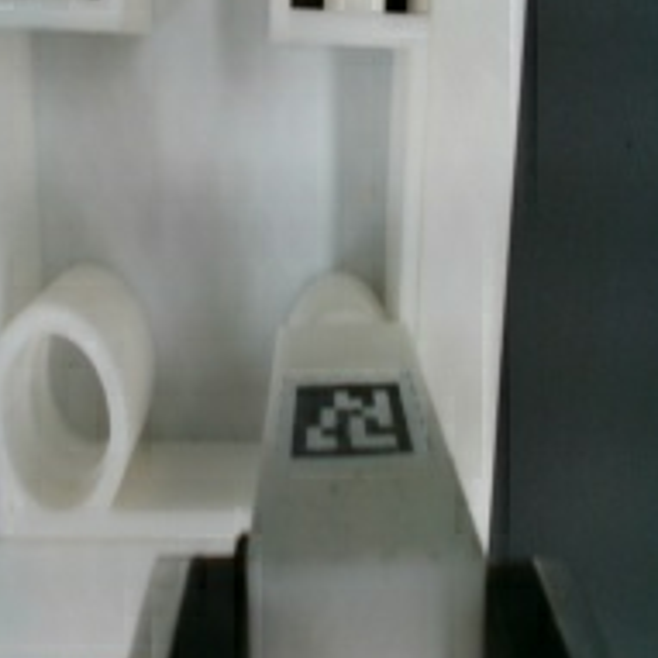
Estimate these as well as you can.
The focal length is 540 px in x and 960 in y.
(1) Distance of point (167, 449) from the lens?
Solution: 16.1 centimeters.
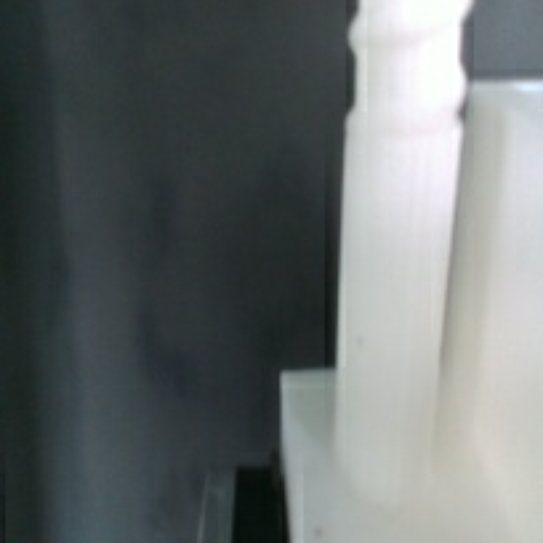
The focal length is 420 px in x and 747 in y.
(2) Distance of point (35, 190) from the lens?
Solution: 14.1 centimeters.
